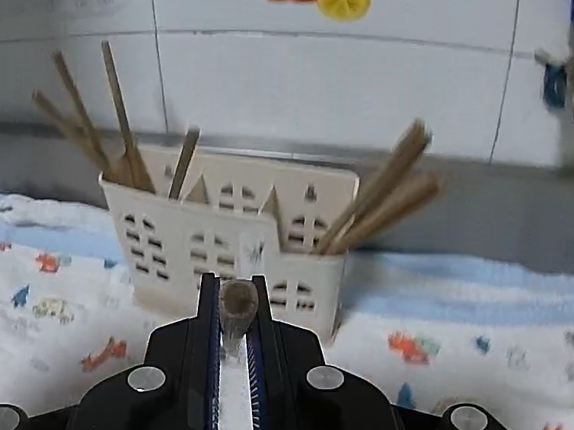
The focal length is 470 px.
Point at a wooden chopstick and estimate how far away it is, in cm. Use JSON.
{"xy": [236, 309], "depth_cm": 10.8}
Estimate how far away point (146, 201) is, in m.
0.348
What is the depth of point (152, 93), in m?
0.473
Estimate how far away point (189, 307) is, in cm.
40.2
